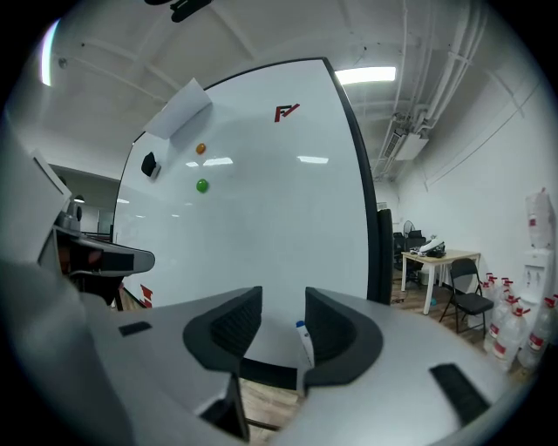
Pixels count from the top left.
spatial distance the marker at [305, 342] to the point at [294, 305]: 3 in.
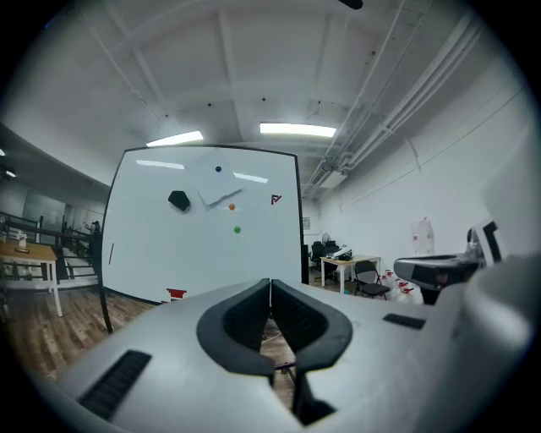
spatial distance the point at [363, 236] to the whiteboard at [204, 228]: 149 in.
